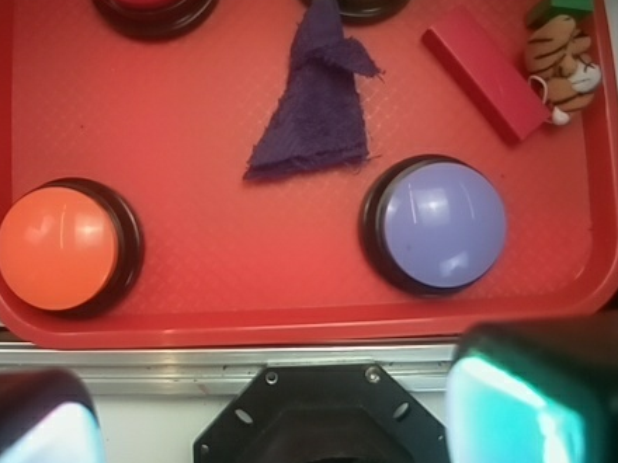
Operator: At what distance from the camera does the purple button appear? Give it in metres. Tell me briefly.
Robot: Roughly 0.265 m.
Operator: At which pixel can you see the red tray, and how far away, in metres?
Robot: x=205, y=242, 0.289 m
Operator: Point to a small dark purple-blue fuzzy rag, then give the depth in metres.
Robot: x=315, y=100, 0.283 m
